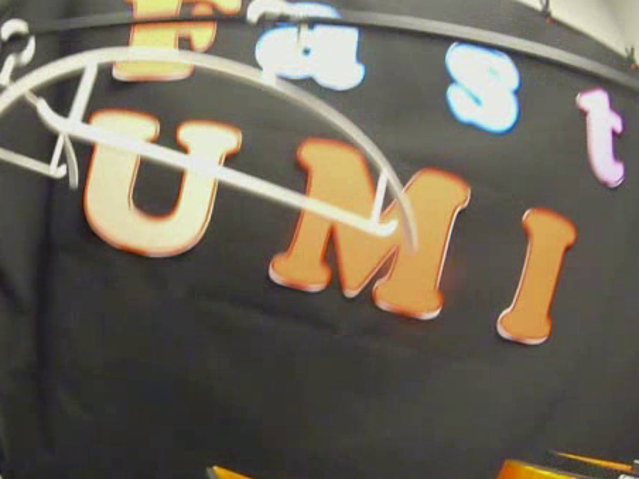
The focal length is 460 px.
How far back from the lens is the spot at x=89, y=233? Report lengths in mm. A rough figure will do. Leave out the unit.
886
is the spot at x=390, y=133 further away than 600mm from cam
yes
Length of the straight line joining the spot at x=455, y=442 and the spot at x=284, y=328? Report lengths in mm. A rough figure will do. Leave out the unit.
509
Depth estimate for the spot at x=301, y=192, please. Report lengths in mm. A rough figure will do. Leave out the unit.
936
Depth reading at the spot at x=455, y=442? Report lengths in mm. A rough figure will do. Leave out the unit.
908
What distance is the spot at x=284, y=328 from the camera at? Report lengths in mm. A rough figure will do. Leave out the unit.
907
